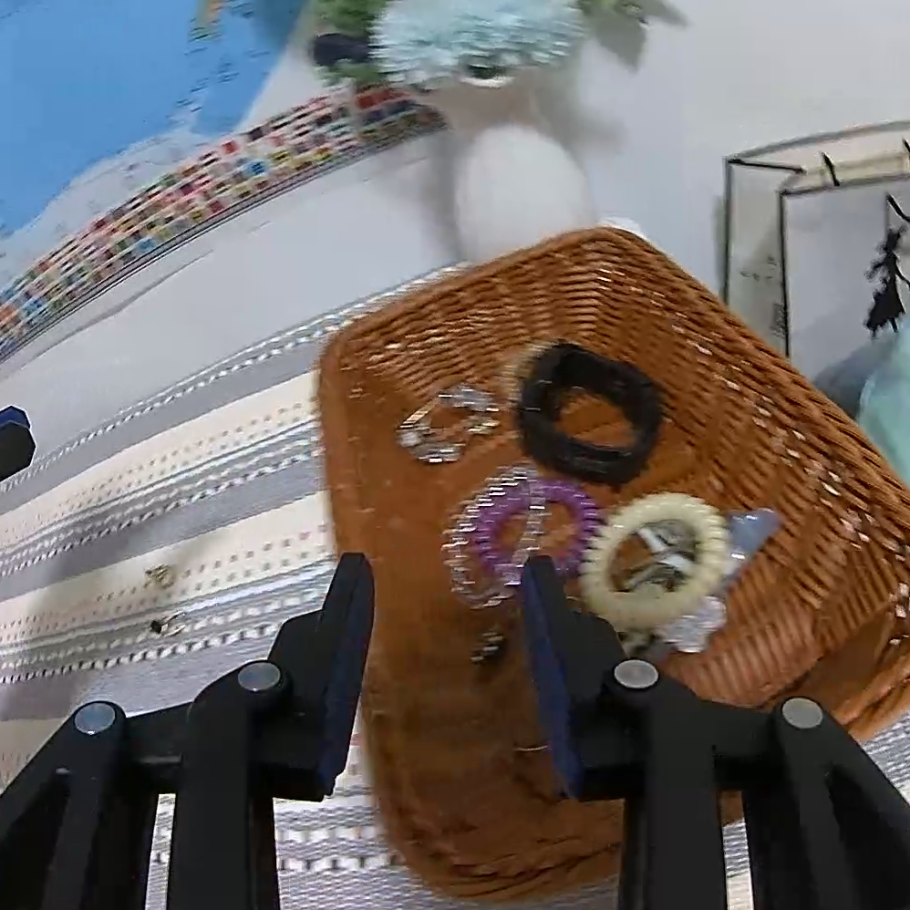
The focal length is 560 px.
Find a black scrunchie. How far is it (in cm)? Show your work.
Position in the image: (563, 369)
Edges: (521, 391), (655, 440)
Apparent size = √((655 - 521)² + (440 - 391)²) = 143 px
Actual size ≈ 6.1 cm
Depth = focal length × actual size / apparent size = 560 × 6.1 / 143 = 23.9 cm
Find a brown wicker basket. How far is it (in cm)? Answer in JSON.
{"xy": [847, 612], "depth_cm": 15.5}
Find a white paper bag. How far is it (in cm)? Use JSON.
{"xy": [852, 233], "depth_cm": 33.9}
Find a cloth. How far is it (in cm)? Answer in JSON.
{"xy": [183, 518], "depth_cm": 36.1}
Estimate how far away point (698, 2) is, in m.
0.312
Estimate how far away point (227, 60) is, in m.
0.316
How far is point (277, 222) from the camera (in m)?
0.408
